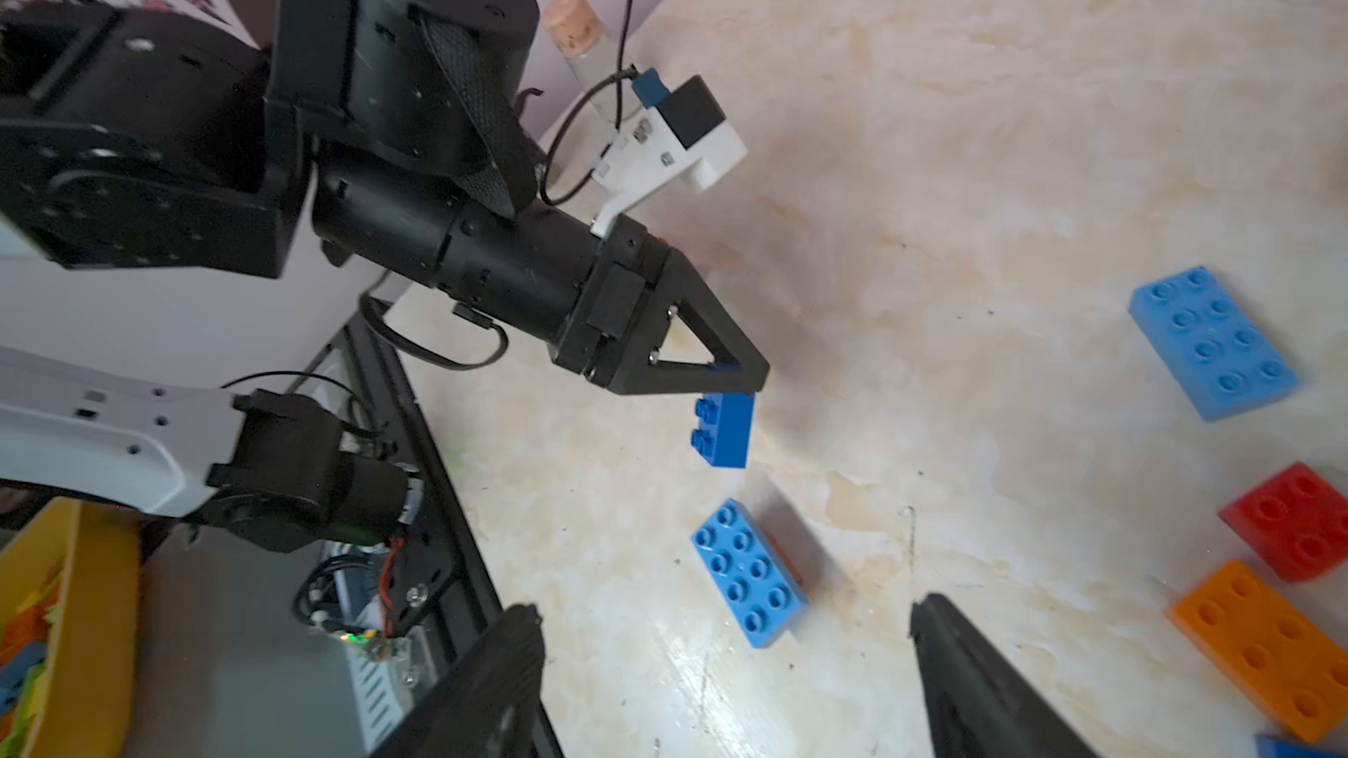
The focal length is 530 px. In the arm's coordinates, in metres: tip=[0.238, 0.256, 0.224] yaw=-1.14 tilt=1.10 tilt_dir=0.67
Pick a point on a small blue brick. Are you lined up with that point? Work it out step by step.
Small blue brick: at (726, 410)
Spot straight below the gripper: (913, 681)
Error right in the image ≈ -0.063 m
Error up in the image ≈ 0.112 m
Image right, in the arm's axes = (cos(yaw), sin(yaw)) = (cos(-1.14), sin(-1.14)) = (0.418, -0.909)
Image up, in the arm's axes = (-sin(yaw), cos(yaw)) = (0.909, 0.418)
Move = error right · image right + error up · image up = -0.063 · (0.418, -0.909) + 0.112 · (0.909, 0.418) = (0.075, 0.104) m
Target = tip + move = (0.238, 0.256) + (0.075, 0.104) = (0.313, 0.360) m
Distance to move = √(0.075² + 0.104²) = 0.128 m
Lined up (within 0.02 m)? 0.128 ≥ 0.02, so no
